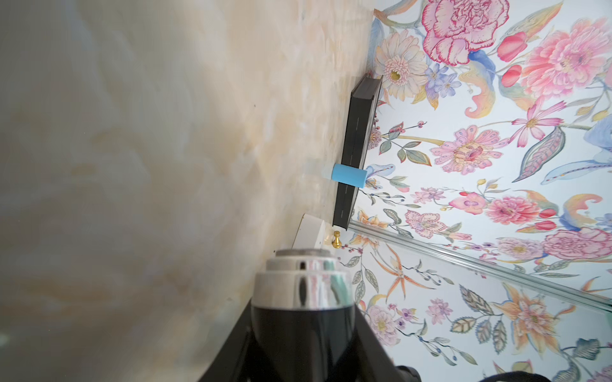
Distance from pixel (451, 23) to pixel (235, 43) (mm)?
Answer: 475
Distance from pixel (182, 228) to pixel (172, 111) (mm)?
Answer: 42
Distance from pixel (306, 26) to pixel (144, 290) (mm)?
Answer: 167
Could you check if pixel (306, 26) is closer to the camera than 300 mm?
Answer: Yes
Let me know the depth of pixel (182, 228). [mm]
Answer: 87
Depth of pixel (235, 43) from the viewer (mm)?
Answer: 90
